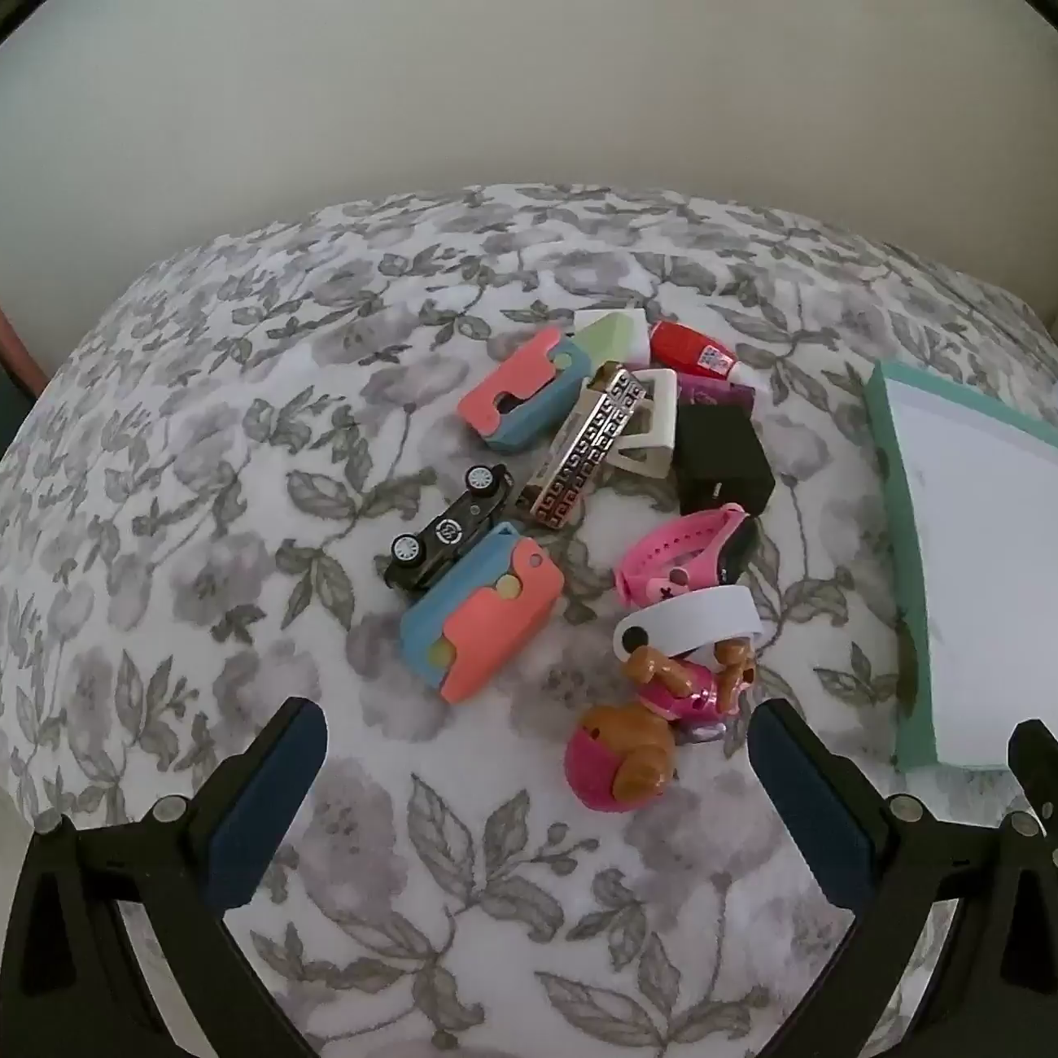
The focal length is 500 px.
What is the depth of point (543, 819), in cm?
17.9
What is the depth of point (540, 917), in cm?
15.9
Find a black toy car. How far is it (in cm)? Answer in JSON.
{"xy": [421, 556], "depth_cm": 20.0}
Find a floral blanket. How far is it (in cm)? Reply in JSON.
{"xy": [172, 556], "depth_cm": 25.2}
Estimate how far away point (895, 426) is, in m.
0.21
